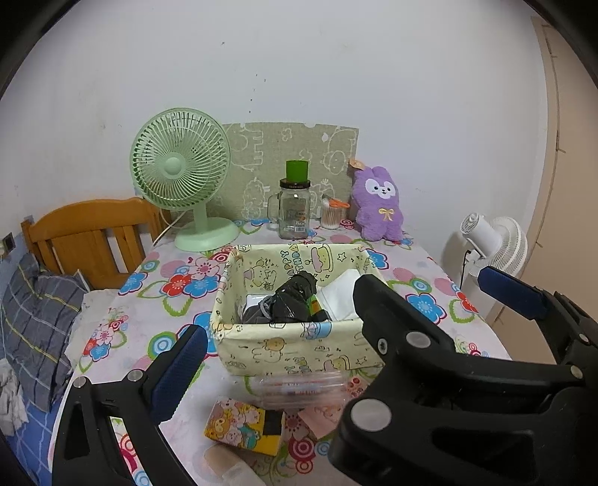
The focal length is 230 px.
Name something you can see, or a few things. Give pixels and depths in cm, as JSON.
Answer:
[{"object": "cream cartoon-print fabric basket", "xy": [299, 345], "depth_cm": 21.5}, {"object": "purple plush rabbit", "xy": [379, 203], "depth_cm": 55.4}, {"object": "green desk fan", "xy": [181, 175], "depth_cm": 36.5}, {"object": "cotton-swab tub", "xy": [332, 215], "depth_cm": 60.3}, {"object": "white folded cloth", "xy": [342, 293], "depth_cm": 29.8}, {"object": "cartoon box", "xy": [244, 426], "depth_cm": 17.7}]

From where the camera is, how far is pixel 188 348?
88 mm

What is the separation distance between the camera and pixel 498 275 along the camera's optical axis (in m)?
0.11

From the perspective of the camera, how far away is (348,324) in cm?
20.8

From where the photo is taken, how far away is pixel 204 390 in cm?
22.6

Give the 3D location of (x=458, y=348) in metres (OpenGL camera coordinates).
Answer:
(0.243, -0.136, -0.278)

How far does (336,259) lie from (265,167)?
39.3 cm

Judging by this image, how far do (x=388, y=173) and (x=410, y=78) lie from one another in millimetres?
329

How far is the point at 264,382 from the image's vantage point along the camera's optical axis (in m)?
0.23

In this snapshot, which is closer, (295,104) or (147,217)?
(295,104)

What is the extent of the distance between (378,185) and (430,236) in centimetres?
36.4

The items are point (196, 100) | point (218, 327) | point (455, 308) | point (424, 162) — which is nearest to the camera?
point (218, 327)

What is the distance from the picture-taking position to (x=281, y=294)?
0.27 m

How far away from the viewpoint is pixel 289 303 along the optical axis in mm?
261

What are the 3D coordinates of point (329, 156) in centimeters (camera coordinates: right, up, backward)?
(7.8, 29.5, -59.8)

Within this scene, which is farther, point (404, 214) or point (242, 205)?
point (404, 214)

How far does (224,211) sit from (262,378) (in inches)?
21.02

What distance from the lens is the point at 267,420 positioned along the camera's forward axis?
18.5 cm
